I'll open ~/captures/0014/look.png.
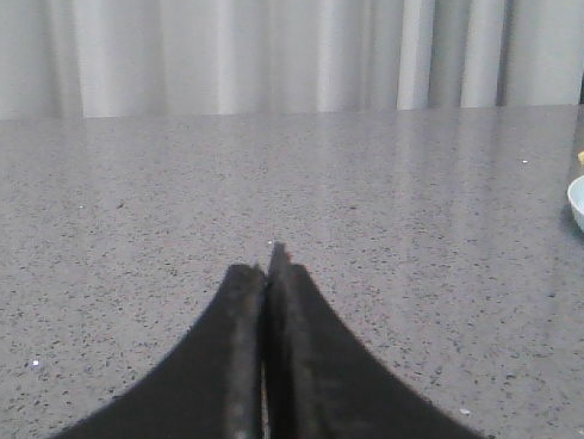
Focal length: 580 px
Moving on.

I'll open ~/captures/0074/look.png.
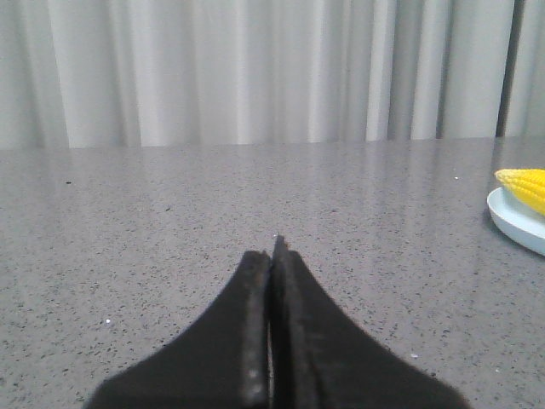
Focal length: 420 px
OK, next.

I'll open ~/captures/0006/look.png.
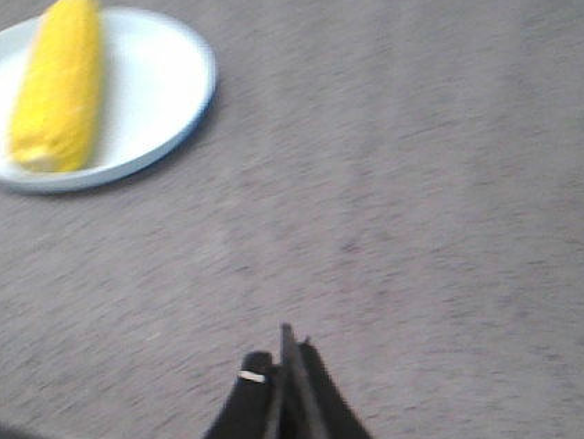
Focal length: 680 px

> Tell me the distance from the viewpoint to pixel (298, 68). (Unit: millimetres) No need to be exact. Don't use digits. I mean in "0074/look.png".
seven hundred forty millimetres
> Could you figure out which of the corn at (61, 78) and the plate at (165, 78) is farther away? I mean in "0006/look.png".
the plate
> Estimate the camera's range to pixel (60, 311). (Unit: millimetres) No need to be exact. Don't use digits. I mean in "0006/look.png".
three hundred sixty-three millimetres
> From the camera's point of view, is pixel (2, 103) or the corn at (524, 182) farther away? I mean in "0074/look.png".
pixel (2, 103)
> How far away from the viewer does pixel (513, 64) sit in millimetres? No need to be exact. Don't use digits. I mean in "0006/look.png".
five hundred twenty-four millimetres
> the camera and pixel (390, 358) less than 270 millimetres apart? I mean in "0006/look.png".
no
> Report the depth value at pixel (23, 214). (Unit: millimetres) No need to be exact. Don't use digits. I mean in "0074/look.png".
four hundred fifty-seven millimetres
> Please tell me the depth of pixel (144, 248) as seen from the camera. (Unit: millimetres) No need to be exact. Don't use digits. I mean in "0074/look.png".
three hundred seventy-four millimetres
